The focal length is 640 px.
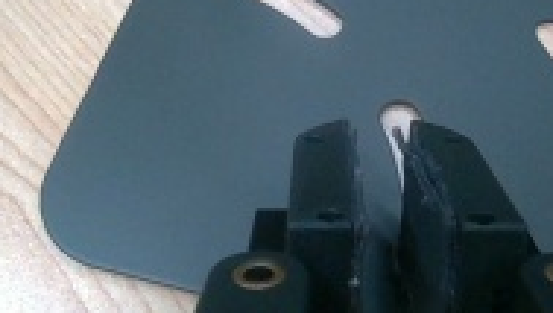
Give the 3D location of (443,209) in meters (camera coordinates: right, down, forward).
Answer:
(0.020, 0.006, 0.076)

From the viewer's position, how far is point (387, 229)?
10.0cm

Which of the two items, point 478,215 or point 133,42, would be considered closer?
point 478,215

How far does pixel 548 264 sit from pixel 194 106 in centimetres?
8.0

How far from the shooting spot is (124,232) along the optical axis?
11.8 cm

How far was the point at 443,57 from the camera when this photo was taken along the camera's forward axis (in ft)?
0.407

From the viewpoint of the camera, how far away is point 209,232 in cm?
11.7

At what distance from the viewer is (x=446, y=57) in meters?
0.124

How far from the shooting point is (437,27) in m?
0.129

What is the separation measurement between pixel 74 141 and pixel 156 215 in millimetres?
24

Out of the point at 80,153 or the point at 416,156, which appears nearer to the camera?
the point at 416,156

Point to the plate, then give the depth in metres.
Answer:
[282, 106], 0.128 metres

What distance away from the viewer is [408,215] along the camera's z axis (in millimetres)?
91

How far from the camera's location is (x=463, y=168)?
3.26 inches

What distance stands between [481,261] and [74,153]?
8.5 cm

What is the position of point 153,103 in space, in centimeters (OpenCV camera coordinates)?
(-2.5, -1.1, 13.1)

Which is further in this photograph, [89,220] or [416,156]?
[89,220]

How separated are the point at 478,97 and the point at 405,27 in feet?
0.075
